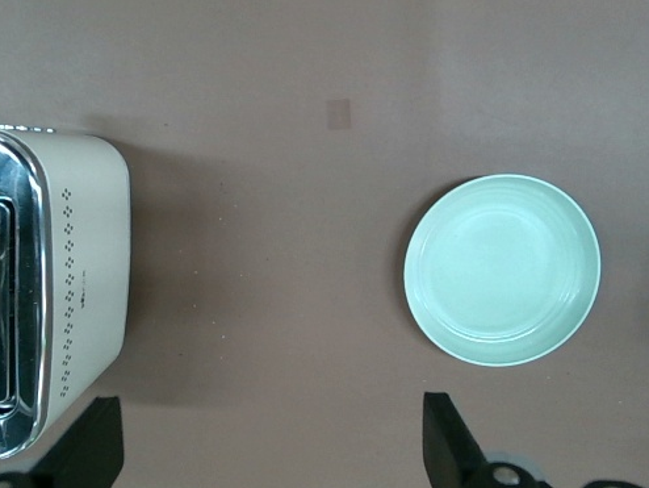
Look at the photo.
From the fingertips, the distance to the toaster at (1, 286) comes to 11.1 in.
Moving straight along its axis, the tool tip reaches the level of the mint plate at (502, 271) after 14.4 in.
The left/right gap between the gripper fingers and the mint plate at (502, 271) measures 8.4 in right.
